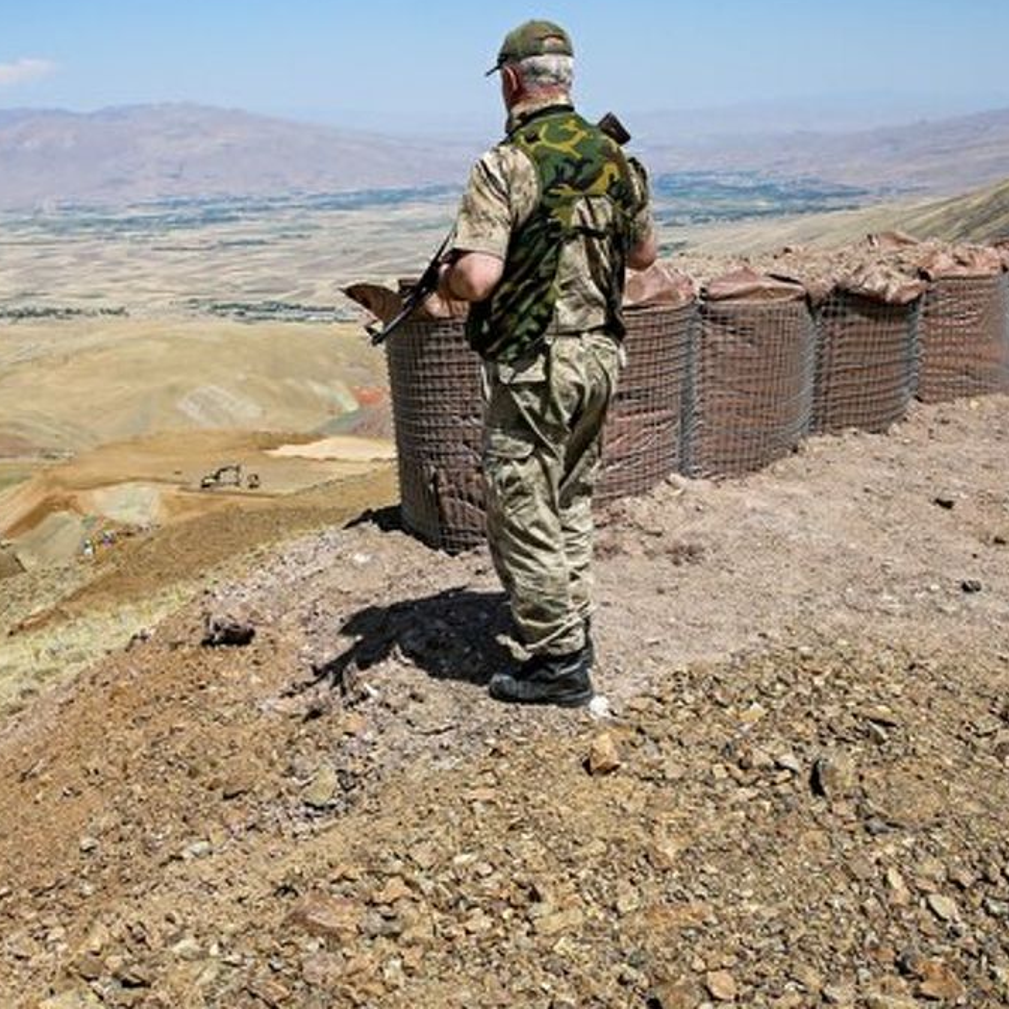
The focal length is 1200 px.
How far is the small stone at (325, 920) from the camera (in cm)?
377.1
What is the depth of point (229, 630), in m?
6.035
